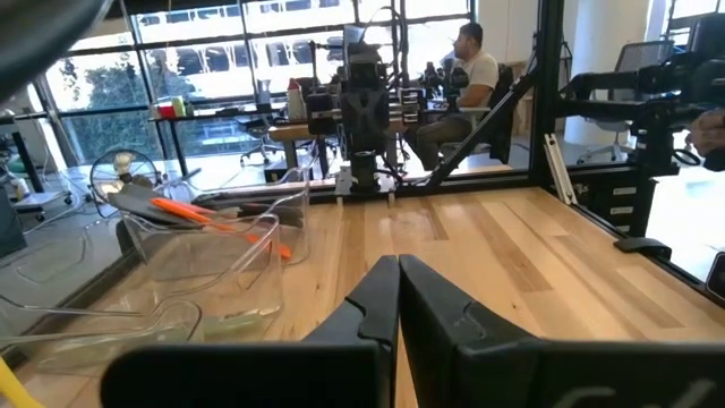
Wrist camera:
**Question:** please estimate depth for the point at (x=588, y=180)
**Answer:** About 29.5in.

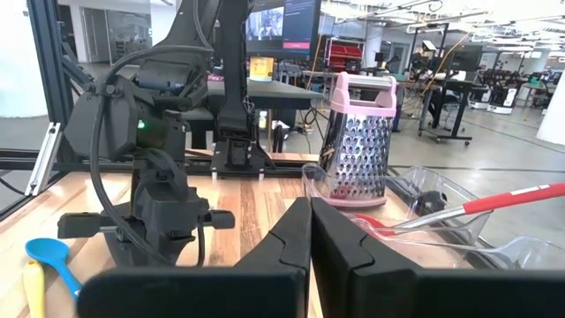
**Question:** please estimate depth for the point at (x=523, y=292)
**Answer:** About 1.4in.

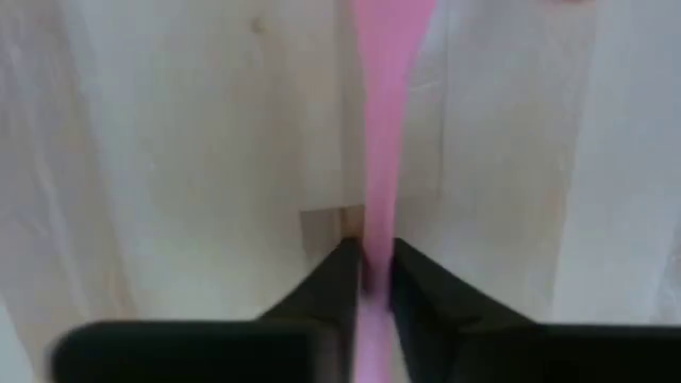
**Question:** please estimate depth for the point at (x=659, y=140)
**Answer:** About 4.2in.

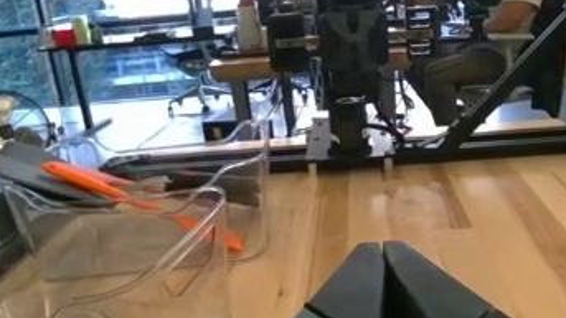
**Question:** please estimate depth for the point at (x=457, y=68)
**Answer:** About 105.9in.

